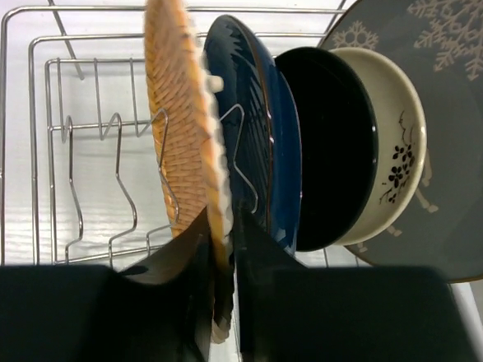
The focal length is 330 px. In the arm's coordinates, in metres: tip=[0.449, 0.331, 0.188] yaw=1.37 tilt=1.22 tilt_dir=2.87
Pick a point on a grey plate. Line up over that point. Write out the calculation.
Grey plate: pixel (458, 131)
Spot straight below the gripper: (199, 243)
Gap right in the picture ≈ 0.150 m
Gap up in the picture ≈ 0.056 m
Picture right, in the arm's axes = (cos(yaw), sin(yaw)) = (cos(1.37), sin(1.37)) = (0.199, 0.980)
Picture up, in the arm's axes = (-sin(yaw), cos(yaw)) = (-0.980, 0.199)
Move = gap right * picture right + gap up * picture up = 0.150 * (0.199, 0.980) + 0.056 * (-0.980, 0.199) = (-0.025, 0.158) m
Target = tip + move = (0.449, 0.331) + (-0.025, 0.158) = (0.424, 0.489) m
Length of the move = sqrt((-0.025)^2 + 0.158^2) = 0.160 m
Lined up before the move (within 0.02 m)? 0.160 >= 0.02, so no
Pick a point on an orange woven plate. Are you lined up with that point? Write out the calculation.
Orange woven plate: pixel (179, 114)
Spot straight below the gripper: (199, 243)
Gap right in the picture ≈ -0.024 m
Gap up in the picture ≈ 0.058 m
Picture right, in the arm's axes = (cos(yaw), sin(yaw)) = (cos(1.37), sin(1.37)) = (0.199, 0.980)
Picture up, in the arm's axes = (-sin(yaw), cos(yaw)) = (-0.980, 0.199)
Move = gap right * picture right + gap up * picture up = -0.024 * (0.199, 0.980) + 0.058 * (-0.980, 0.199) = (-0.062, -0.012) m
Target = tip + move = (0.449, 0.331) + (-0.062, -0.012) = (0.387, 0.319) m
Length of the move = sqrt((-0.062)^2 + (-0.012)^2) = 0.063 m
Lined up (within 0.02 m)? 0.063 >= 0.02, so no
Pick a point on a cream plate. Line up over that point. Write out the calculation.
Cream plate: pixel (389, 147)
Spot straight below the gripper: (199, 243)
Gap right in the picture ≈ 0.113 m
Gap up in the picture ≈ 0.051 m
Picture right, in the arm's axes = (cos(yaw), sin(yaw)) = (cos(1.37), sin(1.37)) = (0.199, 0.980)
Picture up, in the arm's axes = (-sin(yaw), cos(yaw)) = (-0.980, 0.199)
Move = gap right * picture right + gap up * picture up = 0.113 * (0.199, 0.980) + 0.051 * (-0.980, 0.199) = (-0.027, 0.121) m
Target = tip + move = (0.449, 0.331) + (-0.027, 0.121) = (0.422, 0.452) m
Length of the move = sqrt((-0.027)^2 + 0.121^2) = 0.124 m
Lined up before the move (within 0.02 m)? 0.124 >= 0.02, so no
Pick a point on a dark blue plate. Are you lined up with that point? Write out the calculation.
Dark blue plate: pixel (262, 131)
Spot straight below the gripper: (199, 243)
Gap right in the picture ≈ 0.018 m
Gap up in the picture ≈ 0.040 m
Picture right, in the arm's axes = (cos(yaw), sin(yaw)) = (cos(1.37), sin(1.37)) = (0.199, 0.980)
Picture up, in the arm's axes = (-sin(yaw), cos(yaw)) = (-0.980, 0.199)
Move = gap right * picture right + gap up * picture up = 0.018 * (0.199, 0.980) + 0.040 * (-0.980, 0.199) = (-0.036, 0.026) m
Target = tip + move = (0.449, 0.331) + (-0.036, 0.026) = (0.413, 0.357) m
Length of the move = sqrt((-0.036)^2 + 0.026^2) = 0.044 m
Lined up (within 0.02 m)? 0.044 >= 0.02, so no
